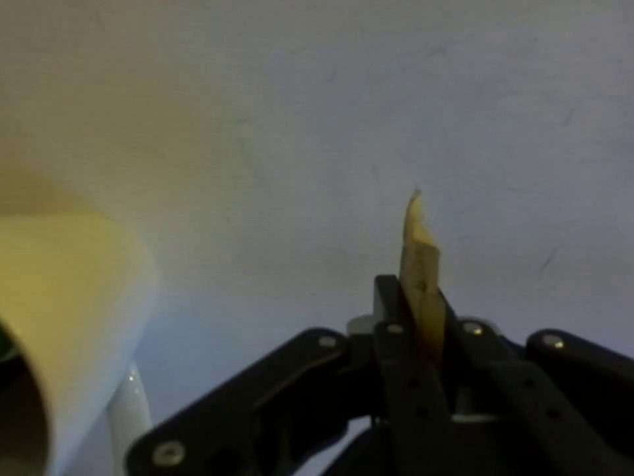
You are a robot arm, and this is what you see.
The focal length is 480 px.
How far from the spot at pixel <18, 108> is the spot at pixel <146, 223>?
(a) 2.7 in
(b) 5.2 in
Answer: a
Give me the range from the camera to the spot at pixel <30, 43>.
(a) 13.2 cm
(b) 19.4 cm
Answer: b
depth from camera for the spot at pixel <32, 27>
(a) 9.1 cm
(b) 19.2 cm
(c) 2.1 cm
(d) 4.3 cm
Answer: b
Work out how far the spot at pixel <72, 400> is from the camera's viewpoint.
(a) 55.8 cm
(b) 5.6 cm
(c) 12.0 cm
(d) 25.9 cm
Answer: c
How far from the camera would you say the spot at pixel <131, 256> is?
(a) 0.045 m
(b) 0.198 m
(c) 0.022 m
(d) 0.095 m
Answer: b
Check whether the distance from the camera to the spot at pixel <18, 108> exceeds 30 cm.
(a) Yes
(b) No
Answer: b
